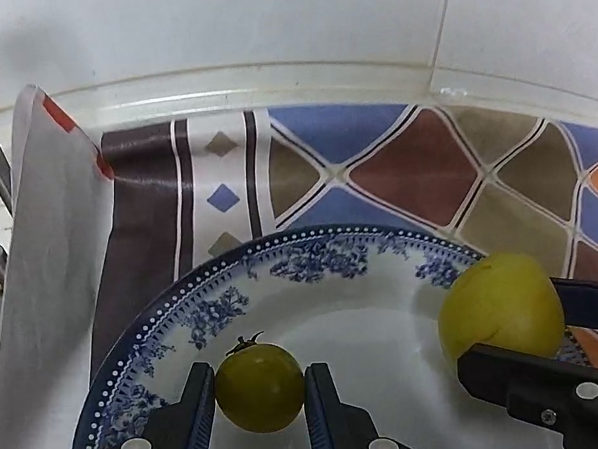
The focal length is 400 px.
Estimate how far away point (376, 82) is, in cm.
20.9
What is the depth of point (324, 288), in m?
0.168
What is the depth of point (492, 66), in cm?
20.3
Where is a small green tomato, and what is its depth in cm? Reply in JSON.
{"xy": [258, 388], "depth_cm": 11.2}
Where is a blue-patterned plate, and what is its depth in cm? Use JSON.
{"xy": [198, 301], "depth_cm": 15.9}
